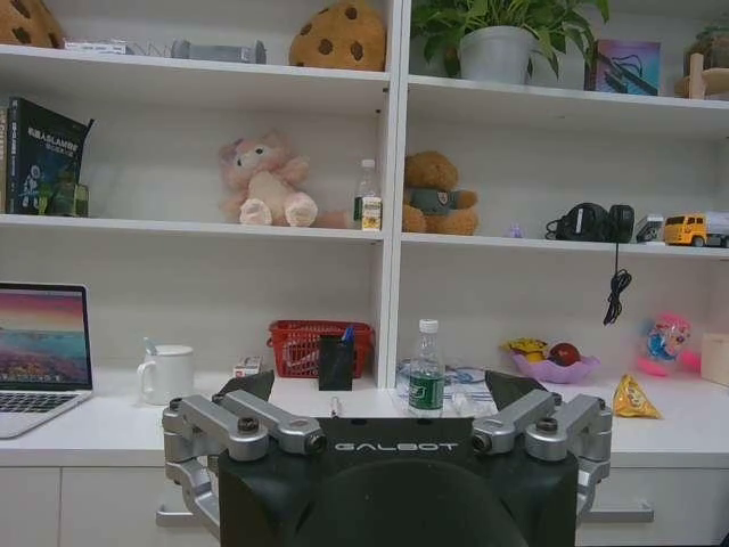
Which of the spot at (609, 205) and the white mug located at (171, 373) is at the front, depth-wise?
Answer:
The white mug located at (171, 373)
